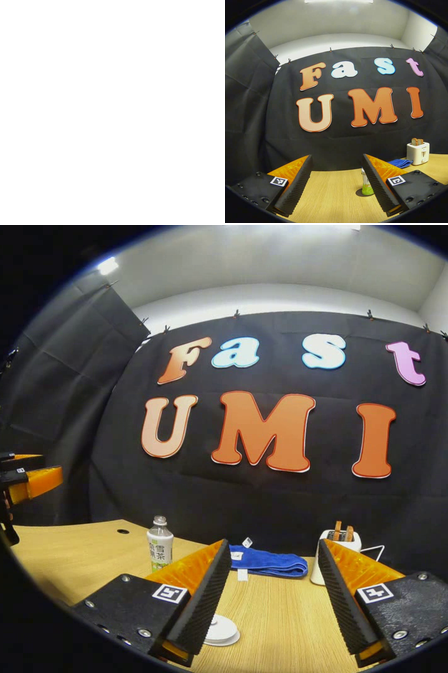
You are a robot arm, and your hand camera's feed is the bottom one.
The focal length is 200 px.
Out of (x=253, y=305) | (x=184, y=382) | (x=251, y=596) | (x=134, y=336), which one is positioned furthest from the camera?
(x=134, y=336)

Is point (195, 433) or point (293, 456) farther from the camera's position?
point (195, 433)

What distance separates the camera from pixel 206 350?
929 mm

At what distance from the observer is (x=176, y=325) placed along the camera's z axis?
1194 millimetres

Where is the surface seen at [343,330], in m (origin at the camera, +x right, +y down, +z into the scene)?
(0.529, -0.674, 0.677)

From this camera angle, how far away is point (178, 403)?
2.842 feet

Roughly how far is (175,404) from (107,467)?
1.742ft

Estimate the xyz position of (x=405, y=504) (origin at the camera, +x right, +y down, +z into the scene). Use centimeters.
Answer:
(58.7, 21.4, 43.3)

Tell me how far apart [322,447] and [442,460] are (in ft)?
1.62

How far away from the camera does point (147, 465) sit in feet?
2.78

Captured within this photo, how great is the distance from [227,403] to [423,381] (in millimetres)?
856

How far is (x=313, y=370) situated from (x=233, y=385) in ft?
1.09

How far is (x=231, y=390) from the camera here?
2.577 feet

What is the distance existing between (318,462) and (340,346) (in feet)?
2.02

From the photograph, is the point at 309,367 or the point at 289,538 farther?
the point at 309,367

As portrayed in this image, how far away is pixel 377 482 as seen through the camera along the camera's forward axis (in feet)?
1.62

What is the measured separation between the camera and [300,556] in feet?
1.91

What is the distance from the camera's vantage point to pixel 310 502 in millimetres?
589

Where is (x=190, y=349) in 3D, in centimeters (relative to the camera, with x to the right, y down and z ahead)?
(-22.5, -62.4, 98.0)

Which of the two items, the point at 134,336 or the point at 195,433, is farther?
the point at 134,336

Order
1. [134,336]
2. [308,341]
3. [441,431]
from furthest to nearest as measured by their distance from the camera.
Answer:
[134,336] → [308,341] → [441,431]

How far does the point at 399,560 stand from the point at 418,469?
1.288 feet

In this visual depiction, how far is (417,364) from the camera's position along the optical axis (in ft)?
1.60
